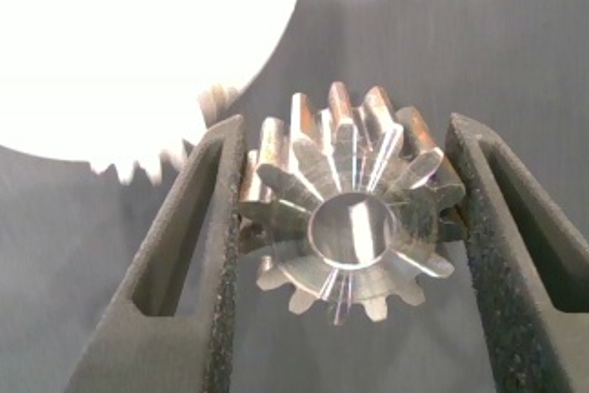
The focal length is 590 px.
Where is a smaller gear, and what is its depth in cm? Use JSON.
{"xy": [351, 182], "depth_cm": 10.2}
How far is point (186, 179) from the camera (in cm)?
10.1
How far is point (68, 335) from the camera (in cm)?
20.5
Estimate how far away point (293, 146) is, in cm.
10.5
